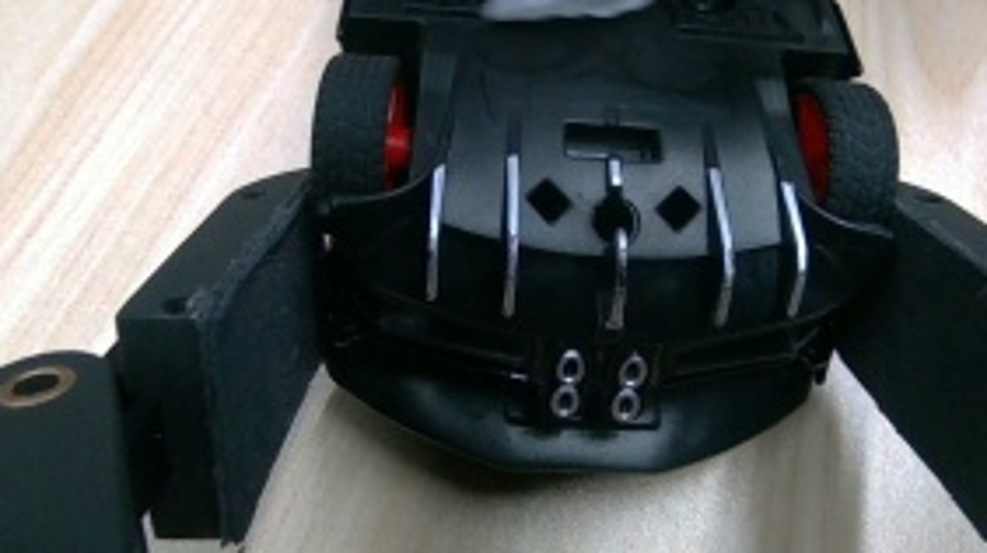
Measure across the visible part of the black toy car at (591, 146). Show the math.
True size ≈ 6.0 cm
Opposite edges: (325, 79), (885, 221)
Size in the image = √((885 - 325)² + (221 - 79)²) = 578 px
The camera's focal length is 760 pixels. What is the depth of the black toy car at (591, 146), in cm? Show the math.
Depth = focal length × true size / size in the image = 760 × 6.0 / 578 = 7.9 cm
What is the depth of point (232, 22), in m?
0.147
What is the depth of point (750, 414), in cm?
8.2
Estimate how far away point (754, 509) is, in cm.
9.9
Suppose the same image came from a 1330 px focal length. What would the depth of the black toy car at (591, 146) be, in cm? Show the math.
Depth = focal length × true size / size in the image = 1330 × 6.0 / 578 = 13.8 cm
